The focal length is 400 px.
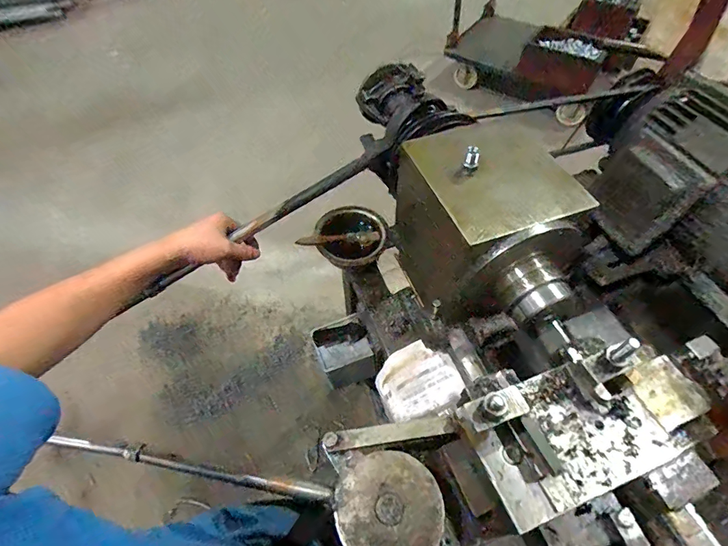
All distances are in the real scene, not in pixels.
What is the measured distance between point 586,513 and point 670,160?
0.438 metres

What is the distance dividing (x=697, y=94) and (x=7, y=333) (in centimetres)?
88.8

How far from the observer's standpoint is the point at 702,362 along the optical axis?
1.471 feet

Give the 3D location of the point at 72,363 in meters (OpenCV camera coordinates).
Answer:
(-0.941, 0.291, 1.294)

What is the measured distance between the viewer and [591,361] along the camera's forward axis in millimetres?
386

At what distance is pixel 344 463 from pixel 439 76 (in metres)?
2.543

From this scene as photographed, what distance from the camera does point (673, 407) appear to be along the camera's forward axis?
0.437 metres

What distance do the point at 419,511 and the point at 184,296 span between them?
4.303ft

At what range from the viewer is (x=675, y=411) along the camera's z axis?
0.435 meters

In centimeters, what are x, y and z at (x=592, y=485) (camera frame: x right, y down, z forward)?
(20.4, 19.0, 35.8)

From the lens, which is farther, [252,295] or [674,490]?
[252,295]

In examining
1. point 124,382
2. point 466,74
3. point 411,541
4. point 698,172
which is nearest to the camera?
point 411,541

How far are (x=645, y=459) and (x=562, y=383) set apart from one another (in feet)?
0.300

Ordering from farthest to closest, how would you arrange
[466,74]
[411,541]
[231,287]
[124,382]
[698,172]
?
[466,74]
[231,287]
[124,382]
[698,172]
[411,541]

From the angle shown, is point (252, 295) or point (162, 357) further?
point (252, 295)

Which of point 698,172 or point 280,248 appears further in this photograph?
point 280,248

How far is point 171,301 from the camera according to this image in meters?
1.452

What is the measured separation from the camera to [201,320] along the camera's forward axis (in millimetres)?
1521

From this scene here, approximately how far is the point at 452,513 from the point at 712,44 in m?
0.884

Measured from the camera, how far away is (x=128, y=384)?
133.1 cm

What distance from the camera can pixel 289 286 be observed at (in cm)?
156.5

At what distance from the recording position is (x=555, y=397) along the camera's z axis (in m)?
0.400

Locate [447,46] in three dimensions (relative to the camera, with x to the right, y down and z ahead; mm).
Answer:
(488, -1324, 2343)
